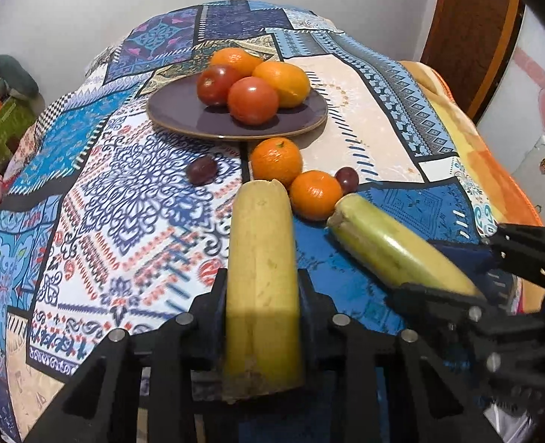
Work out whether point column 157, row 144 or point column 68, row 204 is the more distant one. point column 157, row 144
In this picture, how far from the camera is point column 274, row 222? 11 centimeters
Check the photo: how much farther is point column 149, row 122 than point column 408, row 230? 9 centimeters
